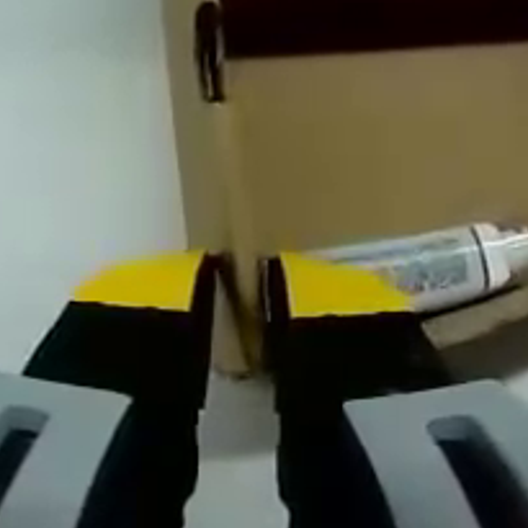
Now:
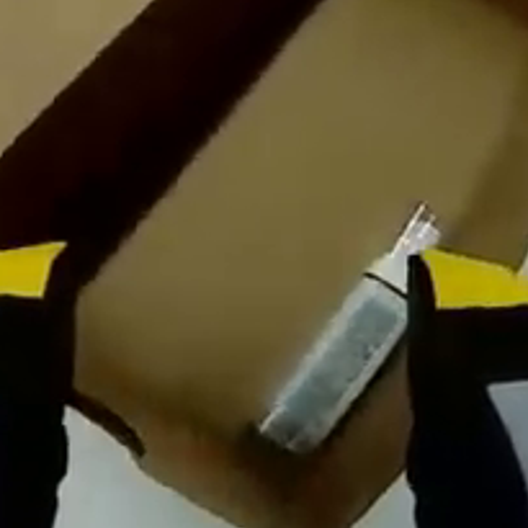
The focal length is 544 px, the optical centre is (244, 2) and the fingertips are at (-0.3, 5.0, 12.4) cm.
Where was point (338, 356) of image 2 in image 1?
[398, 267]
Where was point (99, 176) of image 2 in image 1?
[317, 5]
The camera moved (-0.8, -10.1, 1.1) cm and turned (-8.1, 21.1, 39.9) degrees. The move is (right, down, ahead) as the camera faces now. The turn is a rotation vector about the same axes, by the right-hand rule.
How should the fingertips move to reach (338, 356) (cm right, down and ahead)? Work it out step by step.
In image 1: (398, 267)
Lens distortion: too large to triangulate
Estimated depth ≈ 17.2 cm
Right of the camera ≈ 3.6 cm
Down from the camera ≈ 13.4 cm
From the fingertips = (right, down, depth) - fingertips = (3.6, 13.4, 17.2) - (-0.3, 5.0, 12.4) = (3.9, 8.4, 4.8) cm
Is that point where the fingertips would close? no
